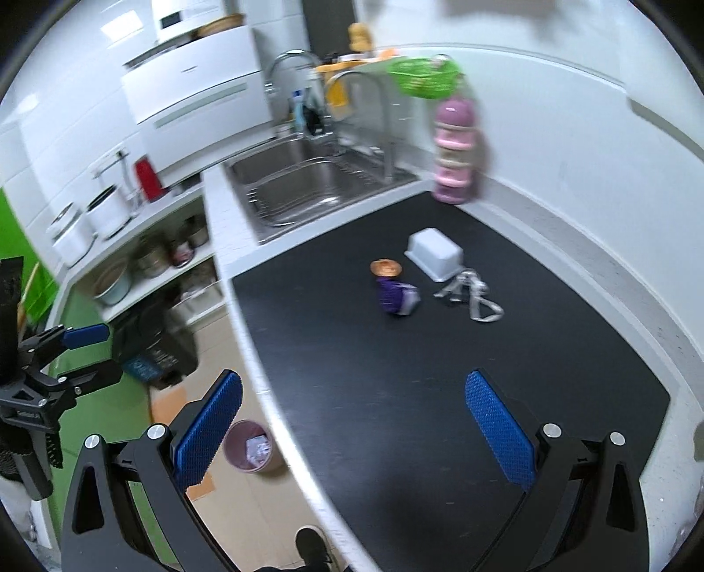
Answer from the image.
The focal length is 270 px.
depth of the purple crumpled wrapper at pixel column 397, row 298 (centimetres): 33.0
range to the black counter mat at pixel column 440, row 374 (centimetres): 28.7
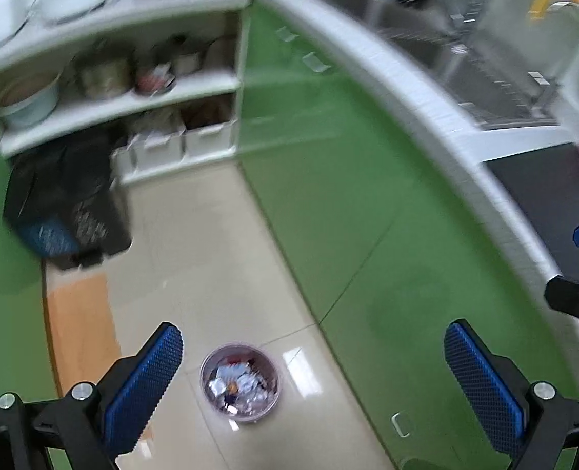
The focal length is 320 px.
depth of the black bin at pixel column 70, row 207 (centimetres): 77.9
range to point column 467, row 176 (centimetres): 32.2
